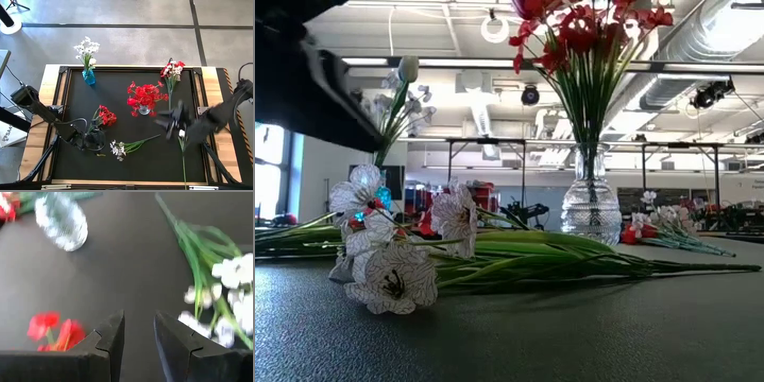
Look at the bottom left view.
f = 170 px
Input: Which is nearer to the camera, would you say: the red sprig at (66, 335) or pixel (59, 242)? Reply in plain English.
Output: That would be the red sprig at (66, 335).
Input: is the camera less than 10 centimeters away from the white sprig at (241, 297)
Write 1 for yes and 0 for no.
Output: 0
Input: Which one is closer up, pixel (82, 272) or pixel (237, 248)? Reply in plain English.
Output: The nearer one is pixel (237, 248).
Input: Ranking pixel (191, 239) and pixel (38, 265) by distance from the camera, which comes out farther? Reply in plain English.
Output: Pixel (38, 265) is further.
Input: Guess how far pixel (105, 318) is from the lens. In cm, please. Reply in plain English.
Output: It's roughly 21.5 centimeters from the lens.
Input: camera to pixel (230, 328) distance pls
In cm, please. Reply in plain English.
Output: Its depth is about 16.5 centimeters.
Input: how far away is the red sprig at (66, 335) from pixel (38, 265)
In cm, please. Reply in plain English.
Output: I'd say 18.5 centimeters.
